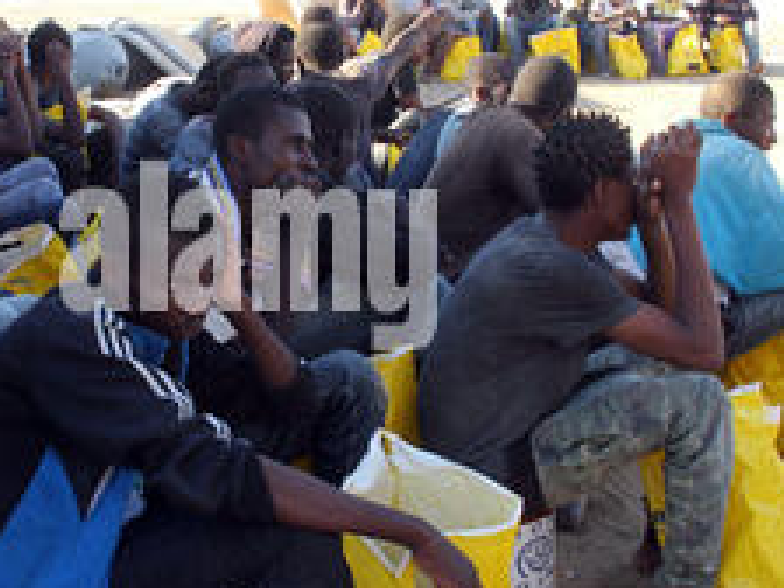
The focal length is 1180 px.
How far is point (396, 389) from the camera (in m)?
3.400
